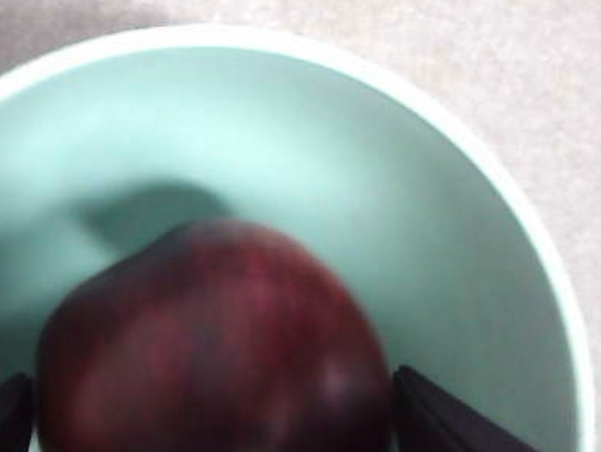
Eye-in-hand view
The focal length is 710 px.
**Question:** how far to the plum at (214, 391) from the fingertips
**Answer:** 0.026 m.

